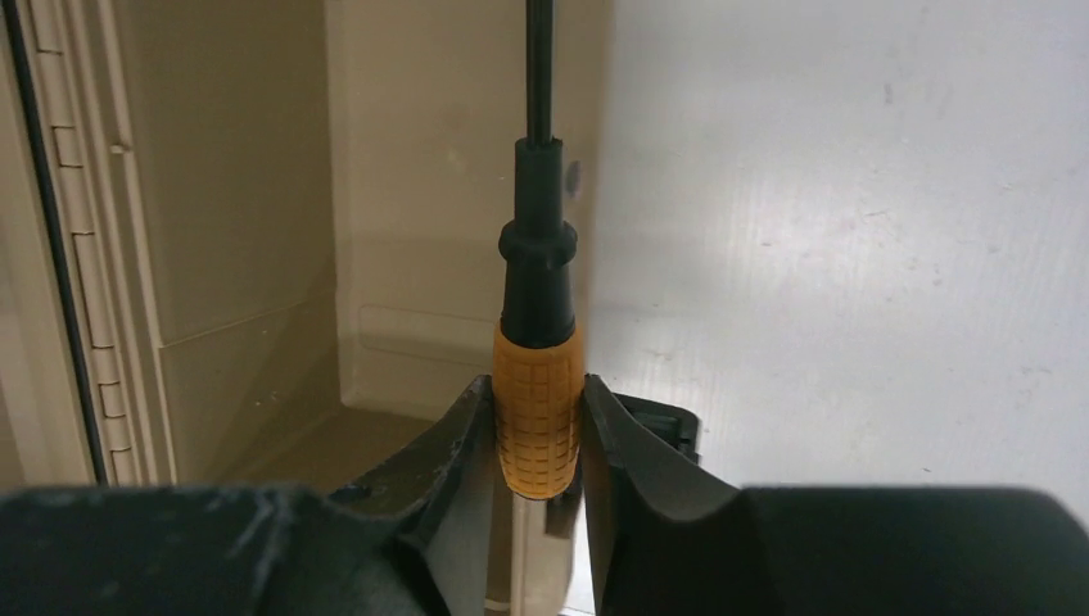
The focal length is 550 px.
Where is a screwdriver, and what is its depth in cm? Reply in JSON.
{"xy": [538, 375], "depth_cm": 12.4}
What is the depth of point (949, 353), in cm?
34.0
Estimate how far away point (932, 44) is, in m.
0.302
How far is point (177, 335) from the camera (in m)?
0.294
